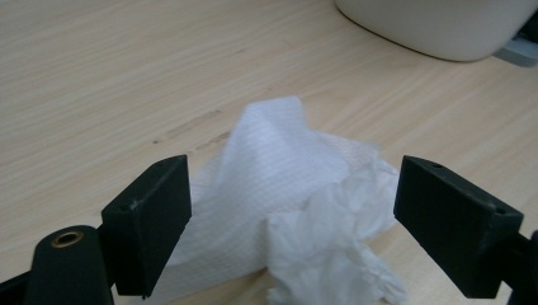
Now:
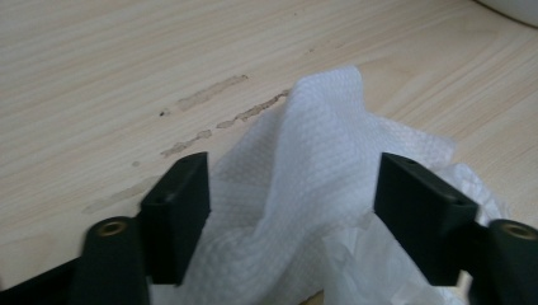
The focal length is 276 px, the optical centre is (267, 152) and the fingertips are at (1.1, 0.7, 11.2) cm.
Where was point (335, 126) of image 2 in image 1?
[274, 135]
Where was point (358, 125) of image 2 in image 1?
[297, 135]
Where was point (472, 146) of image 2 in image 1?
[397, 149]
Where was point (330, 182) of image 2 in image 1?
[273, 175]
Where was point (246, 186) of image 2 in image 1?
[213, 187]
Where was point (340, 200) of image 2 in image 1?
[283, 189]
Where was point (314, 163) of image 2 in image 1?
[259, 162]
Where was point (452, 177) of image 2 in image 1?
[370, 168]
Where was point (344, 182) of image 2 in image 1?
[285, 175]
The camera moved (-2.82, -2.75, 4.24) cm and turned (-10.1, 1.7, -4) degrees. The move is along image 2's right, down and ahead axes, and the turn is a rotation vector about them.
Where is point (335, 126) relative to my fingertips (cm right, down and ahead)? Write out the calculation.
In image 1: (274, 135)
Lens distortion: small
With the camera's turn undone = (274, 135) rotated by (10.1, -1.7, 4) degrees = (269, 85)
Disparity in x = 269 - 335 = -66 px
Pixels from centre = 269 - 267 = 2 px
Depth = (focal length · move right - pixels from centre · move ahead) / disparity = (276 · (-2.82) - 2 · 4.24) / (-66) = (-778.32 - 8.48) / (-66) = -786.8 / (-66) = 11.9 cm
Right of the camera = (x - centre x) · depth / focal length = (335 - 267) · 11.9 / 276 = 2.9 cm
Down from the camera = (y - centre y) · depth / focal length = (126 - 152) · 11.9 / 276 = -1.1 cm
From the fingertips = (right, down, depth) - fingertips = (2.9, -1.1, 11.9) - (1.1, 0.7, 11.2) = (1.8, -1.8, 0.7) cm
Is that point where the fingertips would close? maybe
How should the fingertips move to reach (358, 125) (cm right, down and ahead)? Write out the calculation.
In image 1: (297, 135)
Lens distortion: small
With the camera's turn undone = (297, 135) rotated by (10.1, -1.7, 4) degrees = (292, 87)
Disparity in x = 292 - 358 = -66 px
Pixels from centre = 292 - 267 = 25 px
Depth = (focal length · move right - pixels from centre · move ahead) / disparity = (276 · (-2.82) - 25 · 4.24) / (-66) = (-778.32 - 106) / (-66) = -884.32 / (-66) = 13.4 cm
Right of the camera = (x - centre x) · depth / focal length = (358 - 267) · 13.4 / 276 = 4.4 cm
Down from the camera = (y - centre y) · depth / focal length = (125 - 152) · 13.4 / 276 = -1.3 cm
From the fingertips = (right, down, depth) - fingertips = (4.4, -1.3, 13.4) - (1.1, 0.7, 11.2) = (3.3, -2.0, 2.2) cm
Is that point where the fingertips would close? no
